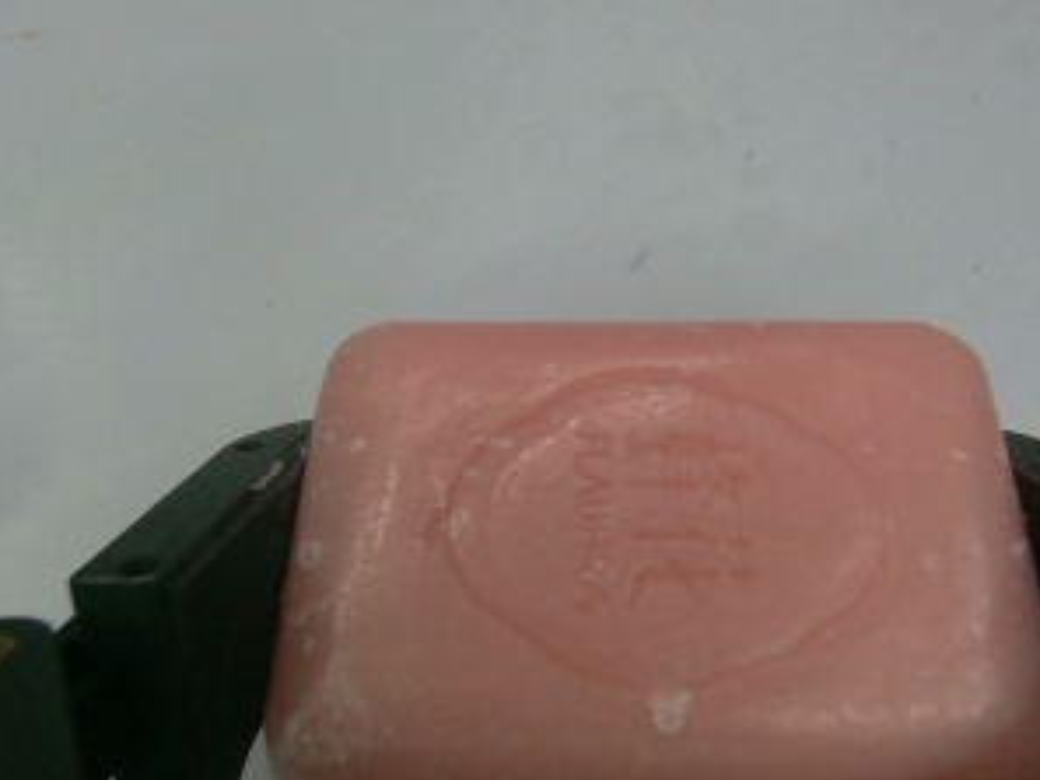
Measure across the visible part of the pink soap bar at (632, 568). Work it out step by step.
True size ≈ 7.4 cm
Opposite edges: (292, 568), (1031, 568)
Size in the image = 1031 − 292 = 739 px
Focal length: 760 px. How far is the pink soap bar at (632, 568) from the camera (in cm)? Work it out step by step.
Distance from the camera = focal length × true size / size in the image = 760 × 7.4 / 739 = 7.6 cm
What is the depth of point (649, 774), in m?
0.067
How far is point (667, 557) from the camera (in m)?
0.073
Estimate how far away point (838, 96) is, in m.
0.163
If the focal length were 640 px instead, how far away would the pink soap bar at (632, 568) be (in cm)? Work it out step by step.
Distance from the camera = focal length × true size / size in the image = 640 × 7.4 / 739 = 6.4 cm
